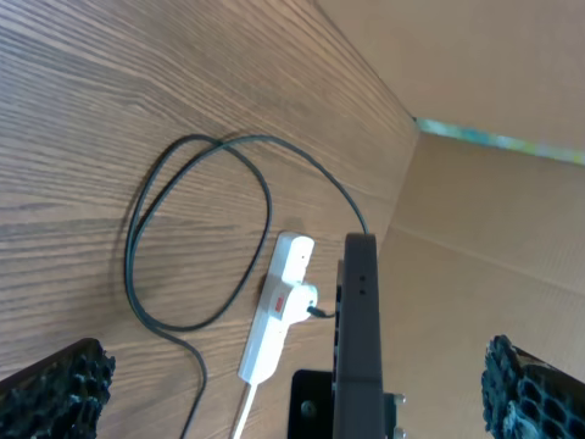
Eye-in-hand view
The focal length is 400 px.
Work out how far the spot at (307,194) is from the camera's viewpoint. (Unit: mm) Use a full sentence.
The spot at (307,194) is at a depth of 535 millimeters.
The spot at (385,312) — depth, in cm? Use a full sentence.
The camera is separated from the spot at (385,312) by 83.6 centimeters.
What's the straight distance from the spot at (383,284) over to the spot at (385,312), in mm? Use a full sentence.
The spot at (383,284) and the spot at (385,312) are 59 millimeters apart.
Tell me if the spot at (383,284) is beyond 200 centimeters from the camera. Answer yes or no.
No.
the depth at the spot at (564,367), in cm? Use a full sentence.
The spot at (564,367) has a depth from the camera of 66.3 centimeters.
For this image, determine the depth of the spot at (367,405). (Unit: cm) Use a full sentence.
The z-distance from the camera to the spot at (367,405) is 6.5 centimeters.
